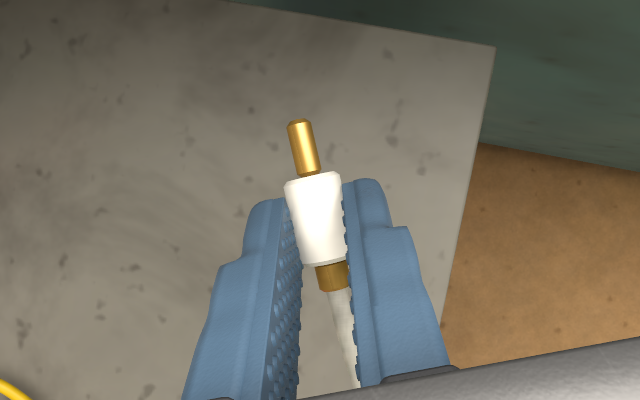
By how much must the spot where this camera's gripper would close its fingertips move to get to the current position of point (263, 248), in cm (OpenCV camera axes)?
(-1.4, 0.6, -2.7)

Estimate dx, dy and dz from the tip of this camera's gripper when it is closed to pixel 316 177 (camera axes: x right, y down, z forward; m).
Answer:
(-0.001, -0.012, -0.010)

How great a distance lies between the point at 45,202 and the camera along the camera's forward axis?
31.2cm

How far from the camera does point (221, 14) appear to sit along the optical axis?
0.989 feet

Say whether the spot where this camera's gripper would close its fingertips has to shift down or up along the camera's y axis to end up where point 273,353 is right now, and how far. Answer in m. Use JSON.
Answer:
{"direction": "down", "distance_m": 0.023}

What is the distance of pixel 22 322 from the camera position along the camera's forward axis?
1.027 ft

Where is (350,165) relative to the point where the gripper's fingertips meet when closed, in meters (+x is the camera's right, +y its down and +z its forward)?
(0.016, -0.024, 0.141)

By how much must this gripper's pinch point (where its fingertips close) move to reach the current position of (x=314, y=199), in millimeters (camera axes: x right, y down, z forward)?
(-2, -6, -11)

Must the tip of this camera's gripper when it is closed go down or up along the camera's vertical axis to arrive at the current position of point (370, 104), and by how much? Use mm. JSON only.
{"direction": "up", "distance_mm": 58}

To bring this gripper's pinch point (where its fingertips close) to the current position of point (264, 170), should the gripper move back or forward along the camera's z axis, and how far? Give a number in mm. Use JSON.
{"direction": "forward", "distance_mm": 146}

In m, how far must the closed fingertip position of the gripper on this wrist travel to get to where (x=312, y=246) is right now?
0.012

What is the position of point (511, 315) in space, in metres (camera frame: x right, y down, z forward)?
(0.364, 0.220, 1.022)

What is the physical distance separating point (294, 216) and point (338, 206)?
0.48 inches

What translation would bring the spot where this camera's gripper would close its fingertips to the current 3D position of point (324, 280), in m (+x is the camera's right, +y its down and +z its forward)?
(0.001, 0.016, -0.006)

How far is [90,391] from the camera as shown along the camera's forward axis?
1.012ft

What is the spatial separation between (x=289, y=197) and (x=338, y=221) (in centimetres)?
1.5

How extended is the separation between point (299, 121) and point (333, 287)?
0.046 meters

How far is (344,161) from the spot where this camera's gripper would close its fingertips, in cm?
14.5

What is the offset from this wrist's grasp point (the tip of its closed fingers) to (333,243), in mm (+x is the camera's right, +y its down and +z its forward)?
(3, 6, -10)

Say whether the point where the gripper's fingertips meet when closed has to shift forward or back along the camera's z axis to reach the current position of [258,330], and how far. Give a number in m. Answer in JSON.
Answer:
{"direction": "back", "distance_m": 0.053}
